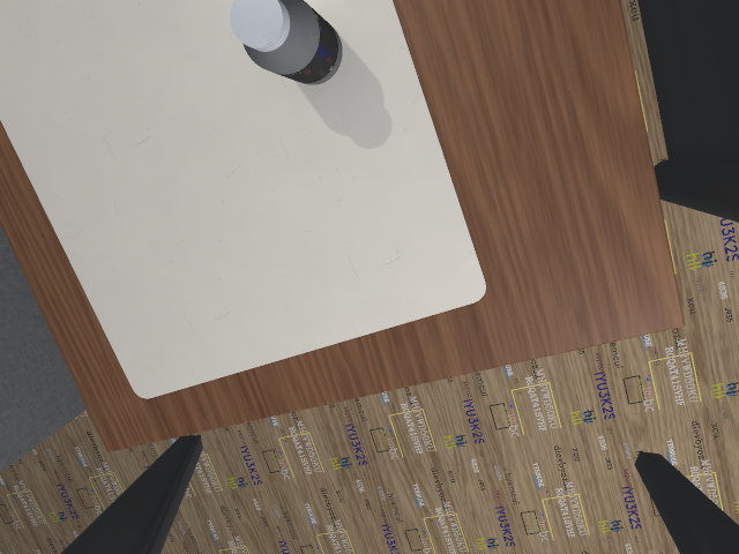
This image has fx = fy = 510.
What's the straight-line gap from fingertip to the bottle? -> 254 millimetres
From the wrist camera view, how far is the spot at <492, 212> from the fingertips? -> 303 millimetres
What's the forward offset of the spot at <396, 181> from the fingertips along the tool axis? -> 301 millimetres
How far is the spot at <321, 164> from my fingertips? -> 319 millimetres
